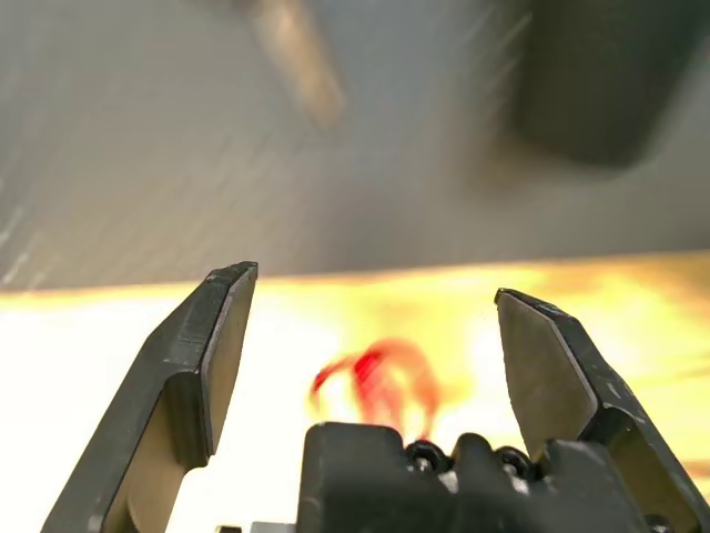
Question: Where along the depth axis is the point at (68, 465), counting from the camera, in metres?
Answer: 0.287

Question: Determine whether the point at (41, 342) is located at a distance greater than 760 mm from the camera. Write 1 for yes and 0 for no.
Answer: 0

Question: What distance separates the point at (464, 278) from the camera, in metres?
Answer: 0.374

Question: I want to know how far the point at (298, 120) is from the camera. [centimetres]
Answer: 25.6

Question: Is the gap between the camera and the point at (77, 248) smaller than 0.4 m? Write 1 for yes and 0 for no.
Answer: 1

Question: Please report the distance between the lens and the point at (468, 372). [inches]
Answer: 12.7

